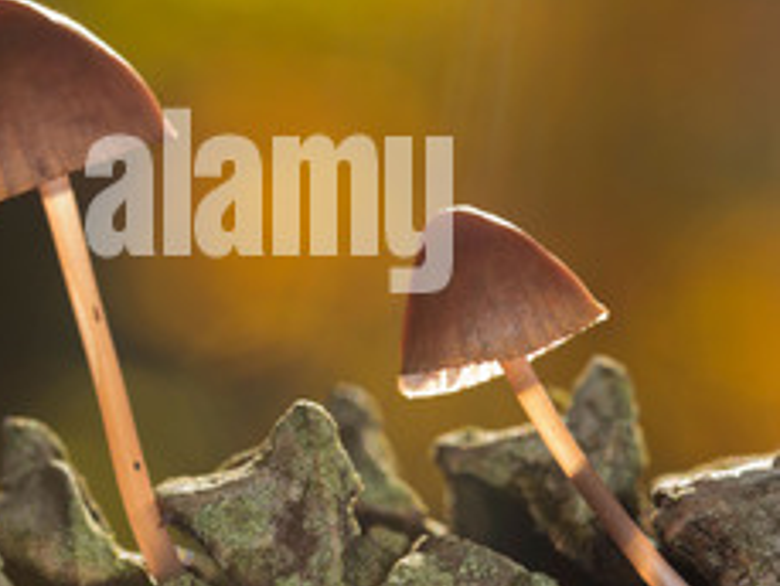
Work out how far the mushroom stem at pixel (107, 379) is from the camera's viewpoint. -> 6.6cm
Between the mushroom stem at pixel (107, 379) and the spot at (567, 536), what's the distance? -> 2.7cm
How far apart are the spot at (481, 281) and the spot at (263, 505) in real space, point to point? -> 1.5cm
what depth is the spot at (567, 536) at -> 7.5cm
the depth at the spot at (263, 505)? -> 6.7cm
